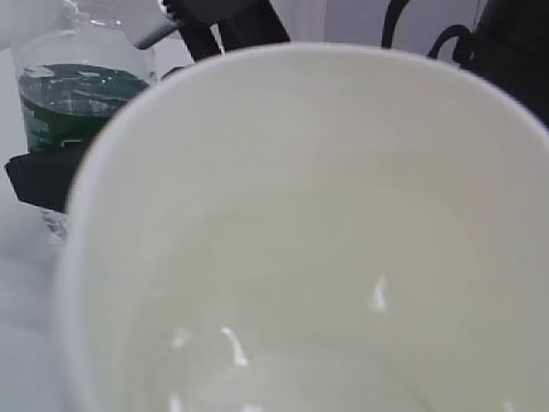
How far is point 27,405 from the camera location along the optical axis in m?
0.26

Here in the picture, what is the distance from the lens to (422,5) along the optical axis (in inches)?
62.05

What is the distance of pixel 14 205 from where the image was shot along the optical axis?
0.39 m

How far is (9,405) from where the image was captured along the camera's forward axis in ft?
0.85

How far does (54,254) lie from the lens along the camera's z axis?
0.35 metres
